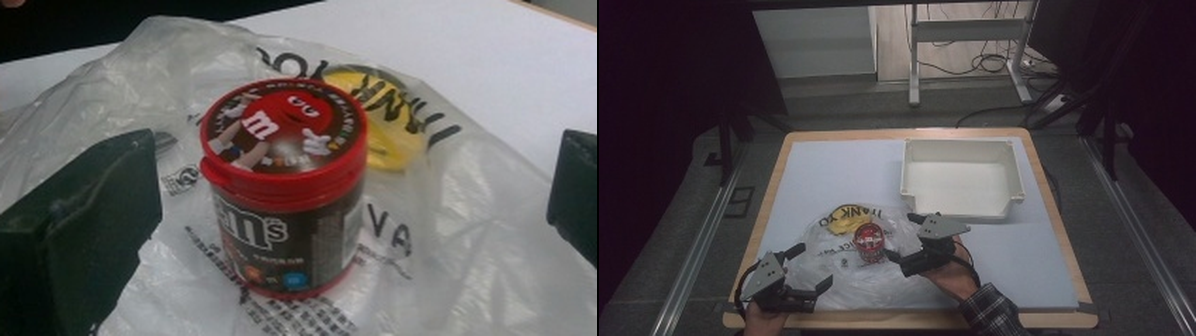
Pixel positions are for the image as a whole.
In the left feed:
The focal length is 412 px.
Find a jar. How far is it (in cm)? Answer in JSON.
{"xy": [282, 178], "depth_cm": 13.4}
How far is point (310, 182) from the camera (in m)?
0.136
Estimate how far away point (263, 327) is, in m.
0.165
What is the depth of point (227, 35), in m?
0.272
